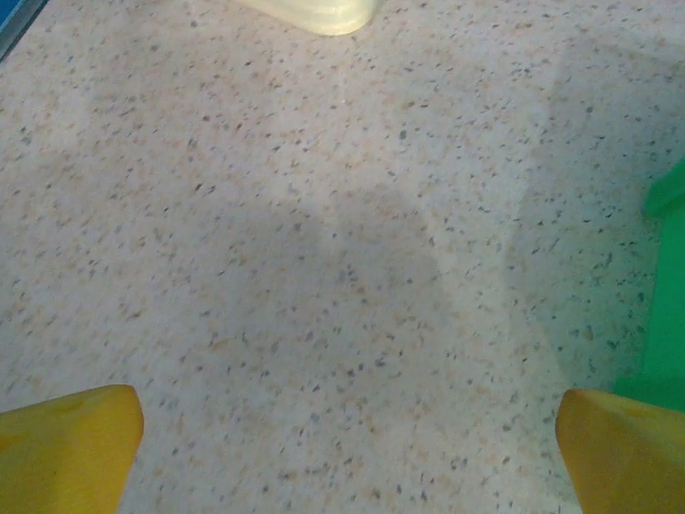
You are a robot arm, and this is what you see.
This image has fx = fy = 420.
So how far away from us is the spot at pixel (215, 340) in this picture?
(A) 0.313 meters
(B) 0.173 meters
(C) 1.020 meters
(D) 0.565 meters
B
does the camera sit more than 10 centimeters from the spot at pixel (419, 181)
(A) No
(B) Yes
B
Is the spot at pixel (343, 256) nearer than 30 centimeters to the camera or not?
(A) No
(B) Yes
B
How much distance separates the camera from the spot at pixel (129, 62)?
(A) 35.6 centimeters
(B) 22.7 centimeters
B
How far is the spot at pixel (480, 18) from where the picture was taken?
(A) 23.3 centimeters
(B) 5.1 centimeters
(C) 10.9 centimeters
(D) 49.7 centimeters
A
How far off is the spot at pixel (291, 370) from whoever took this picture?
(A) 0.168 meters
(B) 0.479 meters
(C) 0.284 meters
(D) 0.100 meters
A
